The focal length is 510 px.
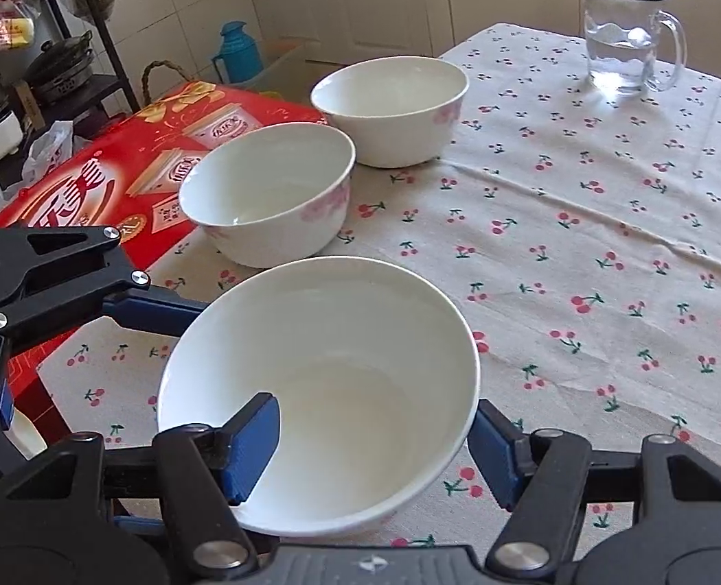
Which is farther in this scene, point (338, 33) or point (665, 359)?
point (338, 33)

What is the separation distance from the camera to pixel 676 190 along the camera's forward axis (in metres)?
0.29

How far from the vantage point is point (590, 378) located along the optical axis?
22.0cm

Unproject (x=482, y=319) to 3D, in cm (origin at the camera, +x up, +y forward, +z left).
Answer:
(-1.4, 25.7, -6.2)

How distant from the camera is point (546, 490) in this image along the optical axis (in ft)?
0.25

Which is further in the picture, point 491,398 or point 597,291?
point 597,291

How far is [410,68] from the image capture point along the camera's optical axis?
37.1cm

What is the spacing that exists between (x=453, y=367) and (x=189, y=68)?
5.810 feet

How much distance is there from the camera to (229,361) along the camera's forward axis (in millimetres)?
175

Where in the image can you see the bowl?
(336,361)

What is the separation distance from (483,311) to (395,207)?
0.10m

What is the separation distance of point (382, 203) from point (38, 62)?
1309 millimetres

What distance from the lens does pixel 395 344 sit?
0.588 ft

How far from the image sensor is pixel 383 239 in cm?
31.2

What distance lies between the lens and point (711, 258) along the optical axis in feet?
0.82

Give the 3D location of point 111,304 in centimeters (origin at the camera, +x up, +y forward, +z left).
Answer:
(-0.4, 17.6, 9.4)

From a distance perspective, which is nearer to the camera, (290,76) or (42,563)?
(42,563)

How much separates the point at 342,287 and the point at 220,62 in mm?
1607

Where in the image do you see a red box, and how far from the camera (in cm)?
(116,175), 50.7 cm
